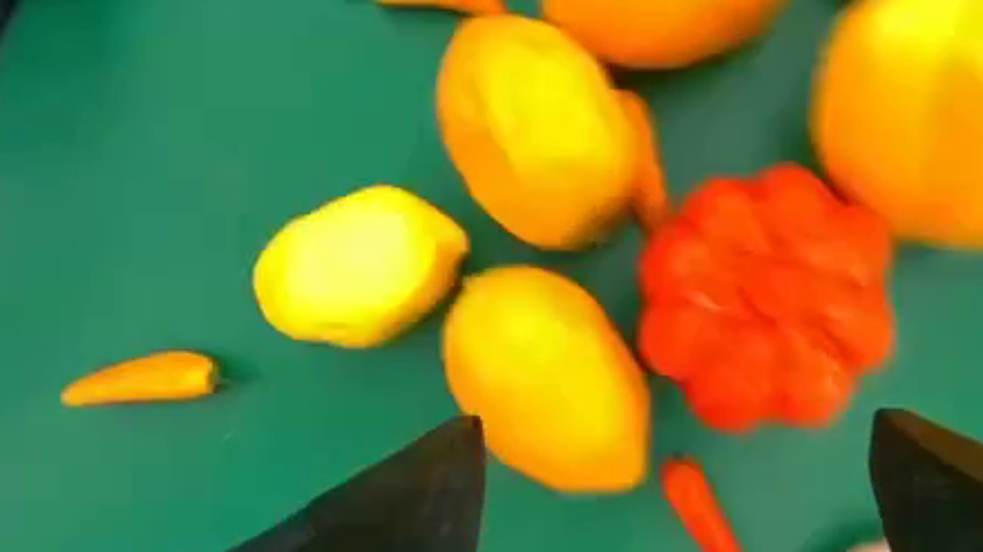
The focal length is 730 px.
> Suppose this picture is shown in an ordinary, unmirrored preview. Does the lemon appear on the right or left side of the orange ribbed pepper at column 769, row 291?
Left
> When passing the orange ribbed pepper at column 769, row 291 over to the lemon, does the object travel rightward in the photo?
No
